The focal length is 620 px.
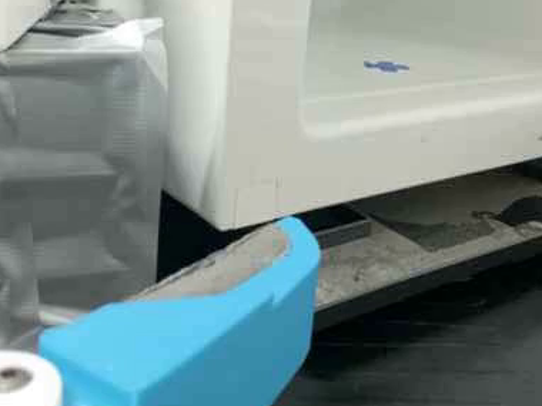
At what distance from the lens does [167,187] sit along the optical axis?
0.243 m

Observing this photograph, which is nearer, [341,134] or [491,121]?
[341,134]

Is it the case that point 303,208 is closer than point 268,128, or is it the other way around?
point 268,128

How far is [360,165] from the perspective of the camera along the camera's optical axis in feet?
0.821

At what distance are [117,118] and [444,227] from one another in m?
0.165

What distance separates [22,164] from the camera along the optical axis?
0.185 metres

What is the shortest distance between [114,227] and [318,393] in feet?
0.293

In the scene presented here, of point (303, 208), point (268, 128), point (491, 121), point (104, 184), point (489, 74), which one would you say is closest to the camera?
point (104, 184)

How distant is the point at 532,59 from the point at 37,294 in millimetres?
288

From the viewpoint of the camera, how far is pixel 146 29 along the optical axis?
186 mm

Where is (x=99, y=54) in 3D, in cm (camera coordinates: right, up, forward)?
(-5.1, 4.4, 17.7)

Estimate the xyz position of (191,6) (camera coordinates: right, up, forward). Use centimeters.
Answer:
(-2.7, 6.9, 21.1)

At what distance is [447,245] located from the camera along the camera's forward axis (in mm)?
275

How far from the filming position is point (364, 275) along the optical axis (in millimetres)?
247

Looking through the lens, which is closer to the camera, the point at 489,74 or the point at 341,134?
the point at 341,134

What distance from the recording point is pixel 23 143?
183 mm

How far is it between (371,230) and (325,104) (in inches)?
2.40

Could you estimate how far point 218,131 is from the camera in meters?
0.214

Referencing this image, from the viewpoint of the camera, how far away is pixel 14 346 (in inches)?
8.28

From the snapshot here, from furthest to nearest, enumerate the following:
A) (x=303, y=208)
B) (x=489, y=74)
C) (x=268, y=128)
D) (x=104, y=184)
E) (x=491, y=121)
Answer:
(x=489, y=74) > (x=491, y=121) > (x=303, y=208) > (x=268, y=128) > (x=104, y=184)

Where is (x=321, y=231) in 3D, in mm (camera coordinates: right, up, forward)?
(20, -11, 259)

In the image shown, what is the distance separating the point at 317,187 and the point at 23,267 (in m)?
0.111

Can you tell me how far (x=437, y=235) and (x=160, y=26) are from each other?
6.19 inches
